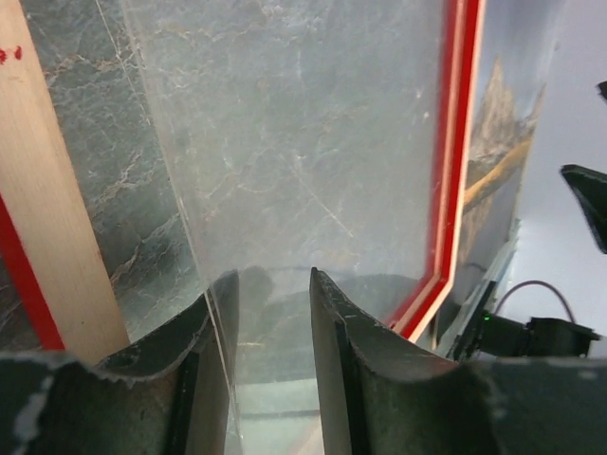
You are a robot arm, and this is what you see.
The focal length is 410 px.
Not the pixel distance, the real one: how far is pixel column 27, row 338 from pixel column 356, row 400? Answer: Just about 9.3 centimeters.
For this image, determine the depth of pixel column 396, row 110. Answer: 26.7 centimeters from the camera.
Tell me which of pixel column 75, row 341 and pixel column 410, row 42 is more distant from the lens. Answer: That's pixel column 410, row 42.
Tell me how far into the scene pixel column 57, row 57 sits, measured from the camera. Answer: Estimated at 9.8 centimeters.
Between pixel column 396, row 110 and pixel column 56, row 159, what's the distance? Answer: The distance is about 21.7 centimeters.
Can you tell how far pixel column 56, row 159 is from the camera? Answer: The depth is 9.5 centimeters.
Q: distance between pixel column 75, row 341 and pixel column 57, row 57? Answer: 7.3 centimeters or so.
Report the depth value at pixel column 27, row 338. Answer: Estimated at 10.7 centimeters.
